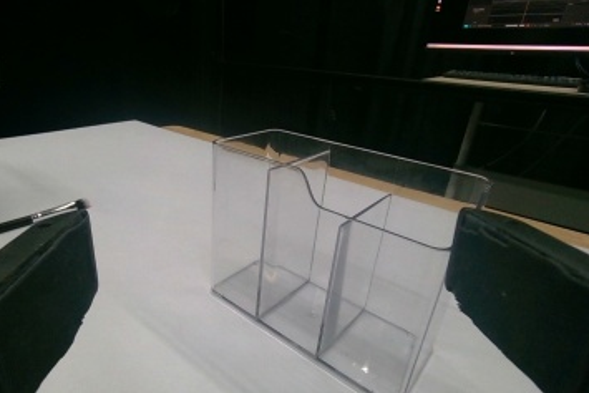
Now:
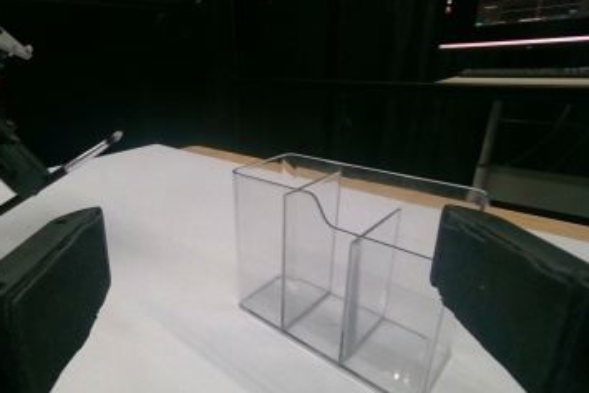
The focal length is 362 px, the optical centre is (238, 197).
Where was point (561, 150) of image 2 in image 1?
[533, 156]
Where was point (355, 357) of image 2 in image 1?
[334, 351]
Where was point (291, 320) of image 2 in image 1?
[266, 309]
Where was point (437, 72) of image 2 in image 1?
[423, 70]
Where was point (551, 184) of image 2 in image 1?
[521, 189]
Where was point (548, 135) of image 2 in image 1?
[522, 141]
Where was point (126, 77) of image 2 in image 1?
[108, 49]
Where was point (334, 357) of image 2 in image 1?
[311, 350]
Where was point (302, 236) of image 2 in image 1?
[285, 217]
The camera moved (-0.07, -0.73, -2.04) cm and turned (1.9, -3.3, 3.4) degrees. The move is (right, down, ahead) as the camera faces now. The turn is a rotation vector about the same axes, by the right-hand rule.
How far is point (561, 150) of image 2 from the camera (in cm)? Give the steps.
Same point in image 1: (533, 156)
Lens distortion: small
Without the rotation = (533, 156) rotated by (-1.9, 3.3, -3.4) degrees = (565, 148)
Parallax in x = 565 - 561 = 4 px, too small to triangulate
Depth by eye: about 151.8 cm
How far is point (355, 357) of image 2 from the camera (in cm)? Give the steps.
Same point in image 1: (334, 351)
Lens distortion: small
Without the rotation = (334, 351) rotated by (-1.9, 3.3, -3.4) degrees = (368, 362)
Parallax in x = 368 - 355 = 13 px
Pixels from centre = 368 - 238 = 130 px
Depth = (focal length * move right - pixels from centre * move ahead) / parallax = (362 * (-0.07) - 130 * (-2.04)) / 13 = (-25.34 - (-265.2)) / 13 = 239.86 / 13 = 18.5 cm
